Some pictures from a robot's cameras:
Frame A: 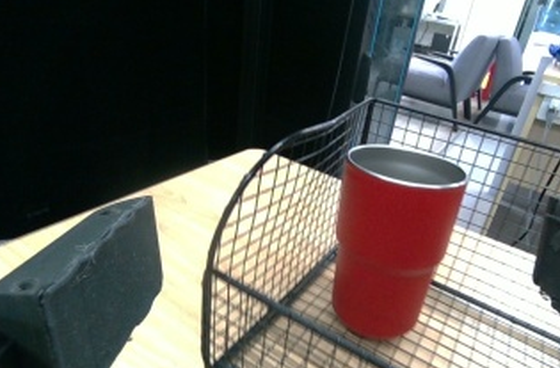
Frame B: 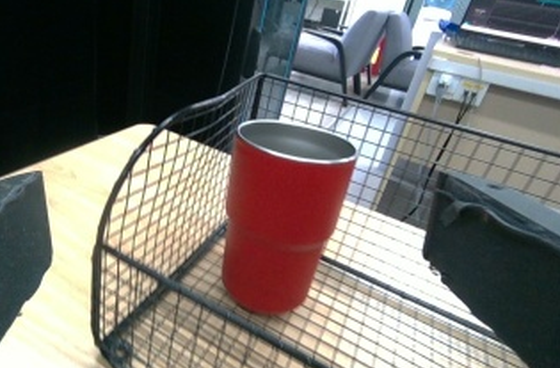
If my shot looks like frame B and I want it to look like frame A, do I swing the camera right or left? Left.
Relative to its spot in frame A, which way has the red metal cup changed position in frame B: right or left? Left.
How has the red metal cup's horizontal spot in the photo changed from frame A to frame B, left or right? Left.
